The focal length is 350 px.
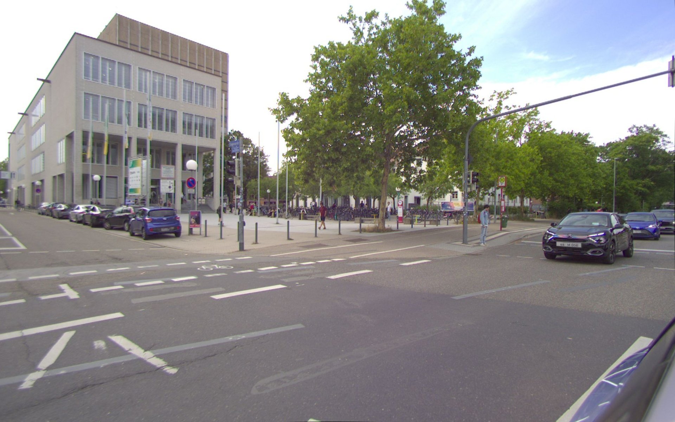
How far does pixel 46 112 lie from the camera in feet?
168

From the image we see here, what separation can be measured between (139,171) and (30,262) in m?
22.0

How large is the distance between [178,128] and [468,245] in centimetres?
4190

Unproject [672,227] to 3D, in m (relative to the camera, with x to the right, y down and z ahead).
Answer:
(22.47, 1.26, 23.12)

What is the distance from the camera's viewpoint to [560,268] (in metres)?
9.12

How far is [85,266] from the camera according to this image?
29.3 ft

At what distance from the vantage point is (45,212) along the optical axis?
39.7m

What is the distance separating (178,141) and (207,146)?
4.07 meters

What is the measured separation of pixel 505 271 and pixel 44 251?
14297mm

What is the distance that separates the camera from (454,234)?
18367 mm

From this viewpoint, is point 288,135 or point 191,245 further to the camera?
point 288,135

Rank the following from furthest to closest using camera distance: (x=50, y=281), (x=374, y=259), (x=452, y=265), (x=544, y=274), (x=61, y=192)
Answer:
(x=61, y=192) → (x=374, y=259) → (x=452, y=265) → (x=544, y=274) → (x=50, y=281)

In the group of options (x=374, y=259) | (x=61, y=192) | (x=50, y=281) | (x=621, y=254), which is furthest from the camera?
(x=61, y=192)

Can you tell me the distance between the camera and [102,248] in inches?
516

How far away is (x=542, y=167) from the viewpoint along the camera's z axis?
36216mm

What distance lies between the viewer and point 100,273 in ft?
25.5

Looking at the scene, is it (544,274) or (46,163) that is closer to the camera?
(544,274)

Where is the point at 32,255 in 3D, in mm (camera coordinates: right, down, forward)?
(-9135, 1424, 10612)

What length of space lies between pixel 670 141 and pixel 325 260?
3010 inches

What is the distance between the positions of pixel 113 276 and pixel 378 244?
9536 millimetres

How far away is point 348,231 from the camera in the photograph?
19829 mm

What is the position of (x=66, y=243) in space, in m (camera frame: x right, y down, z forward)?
(-10.68, 1.43, 14.00)

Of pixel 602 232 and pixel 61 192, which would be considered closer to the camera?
pixel 602 232
